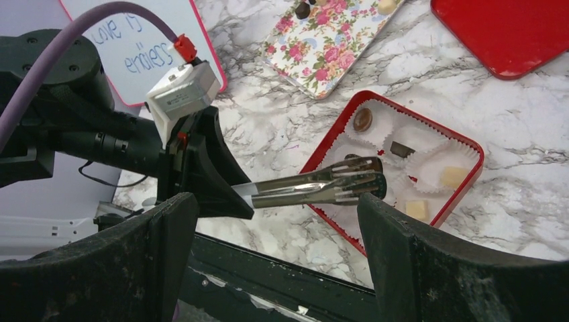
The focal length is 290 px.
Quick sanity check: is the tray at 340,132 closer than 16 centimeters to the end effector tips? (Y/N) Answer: N
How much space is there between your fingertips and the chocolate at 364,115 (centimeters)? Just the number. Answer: 32.9
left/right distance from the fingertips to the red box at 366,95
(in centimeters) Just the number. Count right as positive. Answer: 12.3
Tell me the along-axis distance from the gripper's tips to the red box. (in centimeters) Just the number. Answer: 26.5
